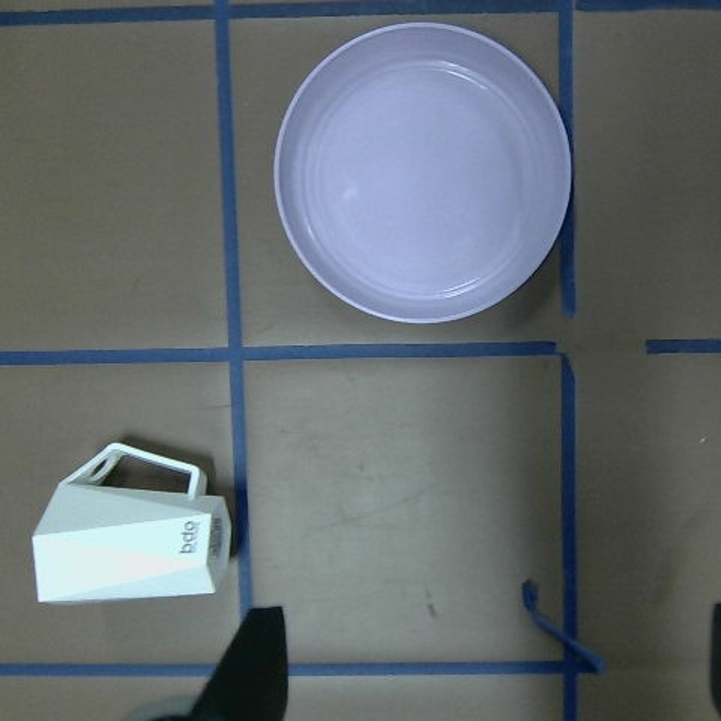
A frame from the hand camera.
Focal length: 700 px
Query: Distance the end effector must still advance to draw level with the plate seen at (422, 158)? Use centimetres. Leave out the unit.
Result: 34.9
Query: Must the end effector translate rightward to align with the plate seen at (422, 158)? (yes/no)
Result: no
